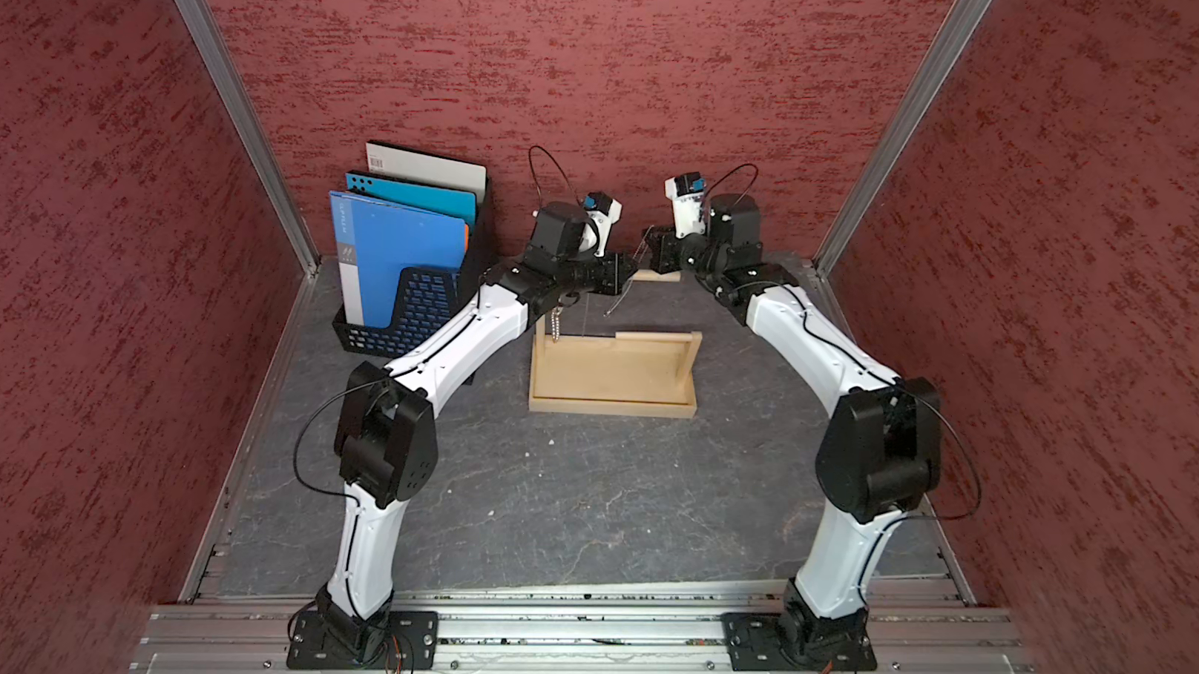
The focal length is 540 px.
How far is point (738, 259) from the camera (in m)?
0.707
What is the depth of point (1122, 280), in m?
0.627
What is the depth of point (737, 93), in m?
0.955
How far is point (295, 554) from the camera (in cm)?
83.3
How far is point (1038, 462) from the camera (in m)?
0.732
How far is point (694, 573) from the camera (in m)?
0.817
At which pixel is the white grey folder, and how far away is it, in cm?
(423, 169), 99.7 cm
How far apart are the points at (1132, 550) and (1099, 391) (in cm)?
18.1
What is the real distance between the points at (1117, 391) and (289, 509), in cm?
113.7
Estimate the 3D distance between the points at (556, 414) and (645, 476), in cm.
19.0
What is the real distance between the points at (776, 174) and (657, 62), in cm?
36.9
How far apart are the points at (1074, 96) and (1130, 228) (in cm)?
19.0
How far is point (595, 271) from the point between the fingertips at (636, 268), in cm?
12.0
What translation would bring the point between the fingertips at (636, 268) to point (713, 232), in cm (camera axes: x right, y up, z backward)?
7.9, 3.7, 13.5
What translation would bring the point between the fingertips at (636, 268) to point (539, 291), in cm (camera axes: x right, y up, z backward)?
-15.3, -4.4, 20.7
